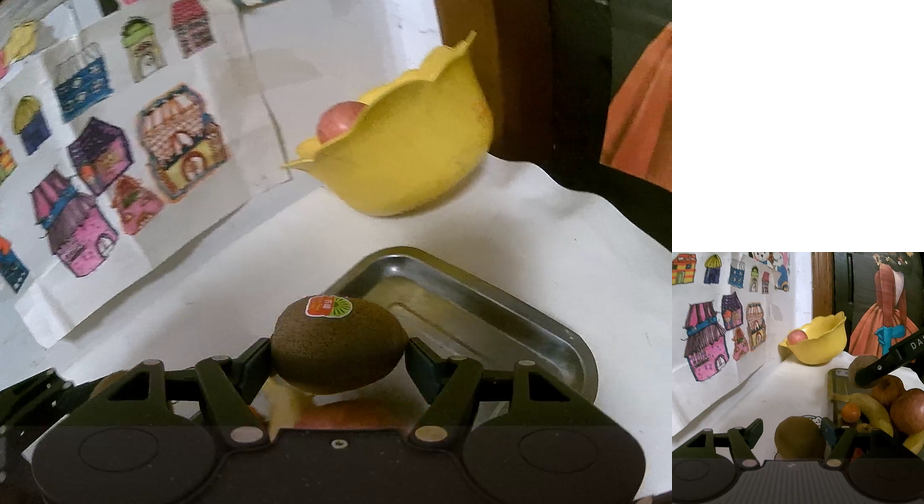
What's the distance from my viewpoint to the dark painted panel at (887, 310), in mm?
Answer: 673
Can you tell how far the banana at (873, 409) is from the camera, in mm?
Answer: 204
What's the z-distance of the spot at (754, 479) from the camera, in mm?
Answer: 45
